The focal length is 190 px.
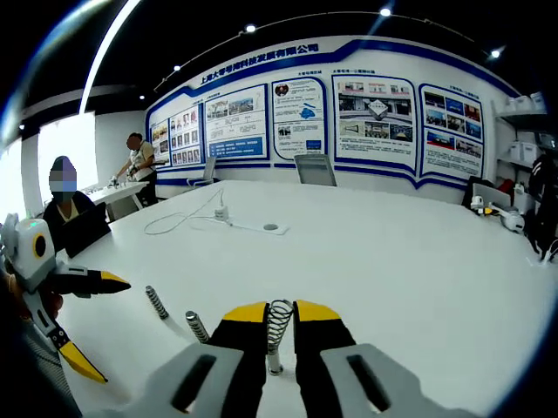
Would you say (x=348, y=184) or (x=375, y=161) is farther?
(x=348, y=184)

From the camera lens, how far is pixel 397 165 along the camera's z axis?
1.69 meters

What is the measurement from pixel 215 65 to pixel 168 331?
3.33m

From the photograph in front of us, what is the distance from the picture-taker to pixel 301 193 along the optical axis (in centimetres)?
83.5

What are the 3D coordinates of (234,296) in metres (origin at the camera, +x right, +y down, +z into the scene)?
(-0.073, 0.125, 0.257)

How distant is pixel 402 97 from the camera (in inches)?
53.50

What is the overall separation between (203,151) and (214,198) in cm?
241.1

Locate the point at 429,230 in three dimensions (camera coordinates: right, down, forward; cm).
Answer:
(45.1, 4.5, 42.8)

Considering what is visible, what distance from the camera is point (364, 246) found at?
38.1 centimetres

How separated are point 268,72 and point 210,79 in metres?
1.10

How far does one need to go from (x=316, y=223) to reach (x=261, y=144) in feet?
6.77

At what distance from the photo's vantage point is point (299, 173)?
4.480ft

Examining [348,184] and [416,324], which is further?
[348,184]

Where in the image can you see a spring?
(279,324)

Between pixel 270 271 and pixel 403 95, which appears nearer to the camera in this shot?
pixel 270 271

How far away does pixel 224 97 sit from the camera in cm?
223.2

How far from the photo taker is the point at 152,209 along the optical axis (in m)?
0.70

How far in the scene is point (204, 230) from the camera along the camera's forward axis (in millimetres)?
486
